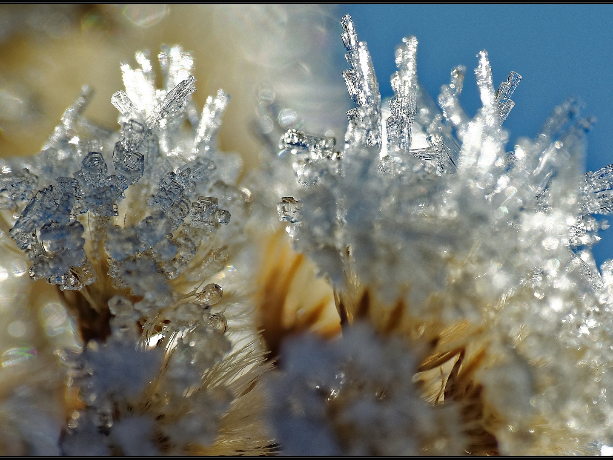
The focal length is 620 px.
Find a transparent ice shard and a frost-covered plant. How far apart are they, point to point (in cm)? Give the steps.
Transparent ice shard: at (362, 90), depth ~ 2.6 cm
Frost-covered plant: at (144, 267), depth ~ 2.3 cm
Offset across the image ~ 1.1 cm
Depth offset = 2.6 - 2.3 = 0.3 cm
Total distance = sqrt(offset across the image**2 + depth offset**2) = sqrt(1.1**2 + 0.3**2) = 1.1 cm
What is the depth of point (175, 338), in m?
0.025
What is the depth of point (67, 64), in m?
0.038
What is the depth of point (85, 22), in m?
0.038
